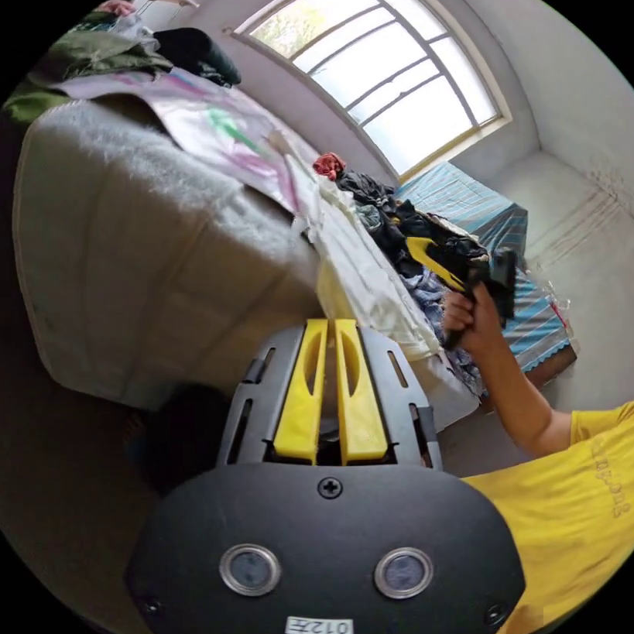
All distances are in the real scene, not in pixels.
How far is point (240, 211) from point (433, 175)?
3.640m

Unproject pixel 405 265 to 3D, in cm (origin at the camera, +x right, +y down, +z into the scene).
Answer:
(48.4, -28.7, 112.4)

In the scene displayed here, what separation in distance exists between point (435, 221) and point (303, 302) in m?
1.727

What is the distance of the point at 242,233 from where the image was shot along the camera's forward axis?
0.224 metres

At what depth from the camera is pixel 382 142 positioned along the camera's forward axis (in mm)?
2788

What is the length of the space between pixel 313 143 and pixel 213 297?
3384mm

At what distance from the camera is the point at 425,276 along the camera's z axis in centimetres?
102.8

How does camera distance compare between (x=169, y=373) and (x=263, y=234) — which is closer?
(x=263, y=234)

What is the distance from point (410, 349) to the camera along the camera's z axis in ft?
1.499

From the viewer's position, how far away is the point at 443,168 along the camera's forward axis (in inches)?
99.68

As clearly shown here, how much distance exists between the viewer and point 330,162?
1.181 metres

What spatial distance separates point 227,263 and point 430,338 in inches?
22.08

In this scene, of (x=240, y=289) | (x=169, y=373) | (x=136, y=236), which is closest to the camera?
(x=136, y=236)

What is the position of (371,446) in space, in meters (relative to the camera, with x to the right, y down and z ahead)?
(0.017, 0.041, 0.061)

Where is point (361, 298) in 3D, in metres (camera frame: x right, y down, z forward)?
(0.072, -0.031, 0.352)

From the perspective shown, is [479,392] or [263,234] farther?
[479,392]

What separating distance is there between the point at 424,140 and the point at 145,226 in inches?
169.87

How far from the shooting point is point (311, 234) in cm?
31.7

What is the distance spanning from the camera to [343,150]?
2675mm

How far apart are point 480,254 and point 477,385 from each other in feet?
2.921

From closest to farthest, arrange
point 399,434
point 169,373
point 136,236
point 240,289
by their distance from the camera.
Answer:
point 399,434
point 136,236
point 240,289
point 169,373

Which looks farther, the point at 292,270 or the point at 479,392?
the point at 479,392

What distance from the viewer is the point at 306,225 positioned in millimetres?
325
